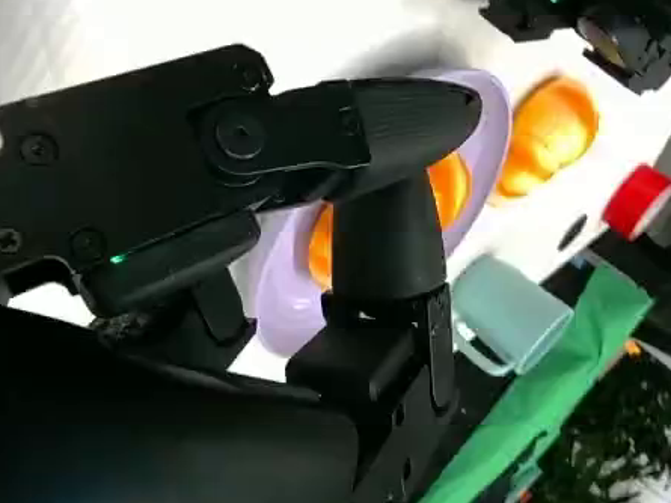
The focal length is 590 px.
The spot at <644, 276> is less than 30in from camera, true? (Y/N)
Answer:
N
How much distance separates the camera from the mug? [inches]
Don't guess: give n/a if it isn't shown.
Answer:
About 20.6in from the camera.
